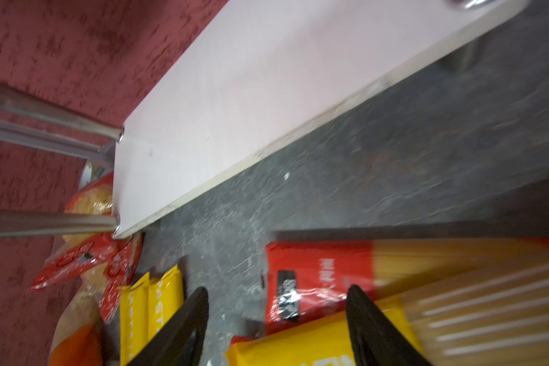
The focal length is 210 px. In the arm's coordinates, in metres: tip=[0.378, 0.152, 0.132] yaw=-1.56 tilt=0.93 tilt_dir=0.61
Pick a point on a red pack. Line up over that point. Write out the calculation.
Red pack: pixel (310, 281)
Spot straight below the gripper: (342, 272)
Gap right in the image ≈ -0.028 m
Gap up in the image ≈ -0.009 m
Image right, in the arm's axes = (cos(yaw), sin(yaw)) = (cos(-1.56), sin(-1.56)) = (0.011, -1.000)
Image up, in the arm's axes = (-sin(yaw), cos(yaw)) = (1.000, 0.011)
Move = gap right · image right + gap up · image up = -0.028 · (0.011, -1.000) + (-0.009) · (1.000, 0.011) = (-0.009, 0.028) m
Target = tip + move = (0.378, 0.152) + (-0.009, 0.028) = (0.369, 0.180) m
Distance to move = √((-0.009)² + 0.028²) = 0.029 m
Already lined up (within 0.02 m)? 0.029 ≥ 0.02, so no
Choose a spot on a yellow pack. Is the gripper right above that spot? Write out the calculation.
Yellow pack: pixel (314, 345)
Spot straight below the gripper: (342, 272)
Gap right in the image ≈ -0.018 m
Gap up in the image ≈ -0.045 m
Image right, in the arm's axes = (cos(yaw), sin(yaw)) = (cos(-1.56), sin(-1.56)) = (0.011, -1.000)
Image up, in the arm's axes = (-sin(yaw), cos(yaw)) = (1.000, 0.011)
Move = gap right · image right + gap up · image up = -0.018 · (0.011, -1.000) + (-0.045) · (1.000, 0.011) = (-0.045, 0.018) m
Target = tip + move = (0.378, 0.152) + (-0.045, 0.018) = (0.333, 0.170) m
Distance to move = √((-0.045)² + 0.018²) = 0.048 m
Lined up (within 0.02 m)? 0.048 ≥ 0.02, so no
